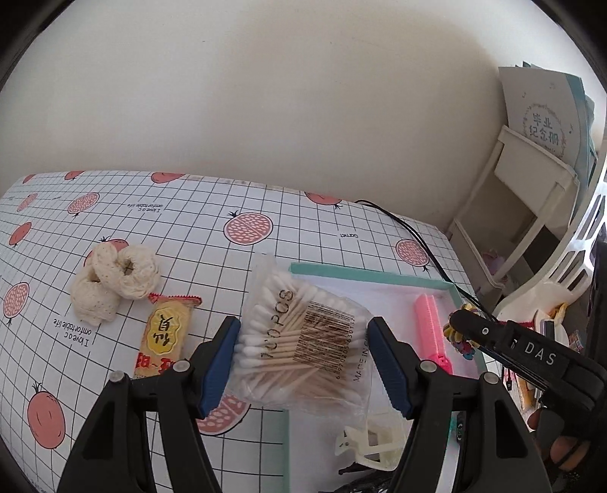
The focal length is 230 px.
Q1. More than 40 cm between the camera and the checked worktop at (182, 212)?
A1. No

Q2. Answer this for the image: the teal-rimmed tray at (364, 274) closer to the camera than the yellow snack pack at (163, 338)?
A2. No

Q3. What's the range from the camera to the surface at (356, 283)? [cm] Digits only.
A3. 26.2

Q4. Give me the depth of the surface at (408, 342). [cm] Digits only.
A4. 23.0

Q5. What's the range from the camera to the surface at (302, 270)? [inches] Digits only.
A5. 9.6

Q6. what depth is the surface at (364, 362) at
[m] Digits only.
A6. 0.108

